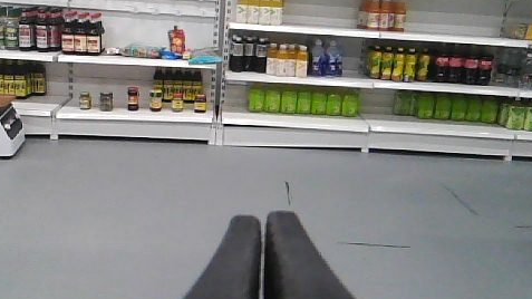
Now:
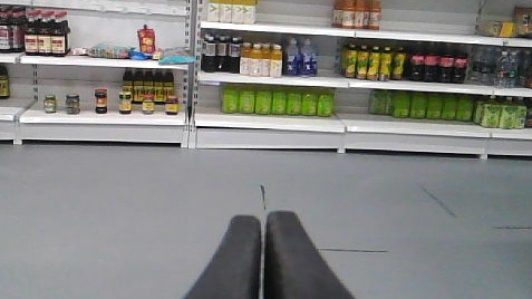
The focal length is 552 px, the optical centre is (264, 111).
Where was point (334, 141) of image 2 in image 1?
[358, 140]
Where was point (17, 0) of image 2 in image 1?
[55, 1]
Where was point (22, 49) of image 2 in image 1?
[59, 48]
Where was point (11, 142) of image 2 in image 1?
[48, 136]
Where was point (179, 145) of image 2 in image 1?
[206, 142]
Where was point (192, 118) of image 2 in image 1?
[219, 116]
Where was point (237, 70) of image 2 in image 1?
[263, 70]
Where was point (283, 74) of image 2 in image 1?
[309, 74]
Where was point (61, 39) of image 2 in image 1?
[96, 39]
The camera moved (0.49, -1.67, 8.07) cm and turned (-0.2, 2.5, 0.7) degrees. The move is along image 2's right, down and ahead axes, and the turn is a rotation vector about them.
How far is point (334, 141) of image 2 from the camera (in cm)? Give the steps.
In image 1: (358, 140)
Lens distortion: small
With the camera's turn undone = (358, 140) rotated by (0.2, -2.5, -0.7) degrees = (334, 137)
Parallax in y = 137 - 141 = -4 px, too small to triangulate
Estimated depth ≈ 318.0 cm
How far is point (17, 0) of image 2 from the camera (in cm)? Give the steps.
In image 1: (55, 1)
Lens distortion: small
With the camera's turn undone = (55, 1) rotated by (0.2, -2.5, -0.7) degrees = (25, 0)
Parallax in x = 25 - 17 = 8 px, too small to triangulate
Estimated depth ≈ 311.6 cm
